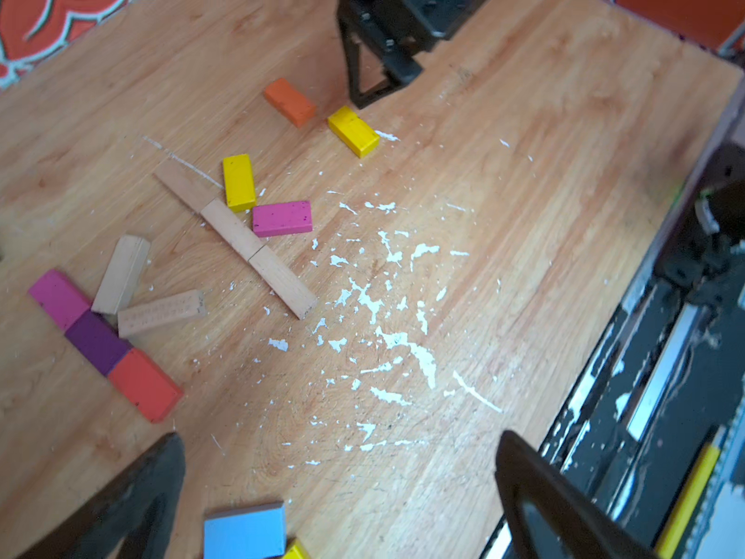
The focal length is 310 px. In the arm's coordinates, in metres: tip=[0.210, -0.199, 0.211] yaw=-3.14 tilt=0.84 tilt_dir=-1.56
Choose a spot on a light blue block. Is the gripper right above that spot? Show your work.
Light blue block: at (244, 532)
Where the gripper would land: (342, 416)
Error right in the image ~ -0.075 m
Error up in the image ~ -0.076 m
Image right, in the arm's axes = (cos(yaw), sin(yaw)) = (cos(-3.14), sin(-3.14)) = (-1.000, -0.002)
Image up, in the arm's axes = (-sin(yaw), cos(yaw)) = (0.002, -1.000)
Move = error right * image right + error up * image up = -0.075 * (-1.000, -0.002) + (-0.076) * (0.002, -1.000) = (0.075, 0.076) m
New position = tip + move = (0.210, -0.199) + (0.075, 0.076) = (0.285, -0.123) m
Length of the move = sqrt(0.075**2 + 0.076**2) = 0.107 m
Lined up (within 0.02 m)? 0.107 >= 0.02, so no
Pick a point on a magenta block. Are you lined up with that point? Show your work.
Magenta block: at (281, 218)
Where the gripper would land: (342, 416)
Error right in the image ~ -0.062 m
Error up in the image ~ 0.177 m
Image right, in the arm's axes = (cos(yaw), sin(yaw)) = (cos(-3.14), sin(-3.14)) = (-1.000, -0.002)
Image up, in the arm's axes = (-sin(yaw), cos(yaw)) = (0.002, -1.000)
Move = error right * image right + error up * image up = -0.062 * (-1.000, -0.002) + 0.177 * (0.002, -1.000) = (0.062, -0.177) m
New position = tip + move = (0.210, -0.199) + (0.062, -0.177) = (0.272, -0.376) m
Length of the move = sqrt(0.062**2 + (-0.177)**2) = 0.188 m
Lined up (within 0.02 m)? 0.188 >= 0.02, so no
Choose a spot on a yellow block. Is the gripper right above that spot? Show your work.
Yellow block: at (238, 182)
Where the gripper would land: (342, 416)
Error right in the image ~ -0.111 m
Error up in the image ~ 0.218 m
Image right, in the arm's axes = (cos(yaw), sin(yaw)) = (cos(-3.14), sin(-3.14)) = (-1.000, -0.002)
Image up, in the arm's axes = (-sin(yaw), cos(yaw)) = (0.002, -1.000)
Move = error right * image right + error up * image up = -0.111 * (-1.000, -0.002) + 0.218 * (0.002, -1.000) = (0.111, -0.218) m
New position = tip + move = (0.210, -0.199) + (0.111, -0.218) = (0.321, -0.417) m
Length of the move = sqrt(0.111**2 + (-0.218)**2) = 0.245 m
Lined up (within 0.02 m)? 0.245 >= 0.02, so no
